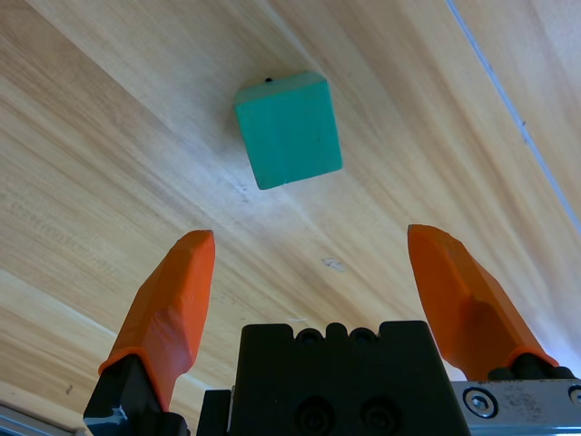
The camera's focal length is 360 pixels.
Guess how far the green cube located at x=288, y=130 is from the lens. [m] 0.153 metres.
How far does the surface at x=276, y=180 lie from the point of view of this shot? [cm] 16.3 centimetres.
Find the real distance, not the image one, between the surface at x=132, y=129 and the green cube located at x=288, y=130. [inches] 3.5 inches.
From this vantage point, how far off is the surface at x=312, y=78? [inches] 6.2 inches.
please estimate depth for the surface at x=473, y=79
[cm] 19.1 centimetres.
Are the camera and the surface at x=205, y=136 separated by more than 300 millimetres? No.
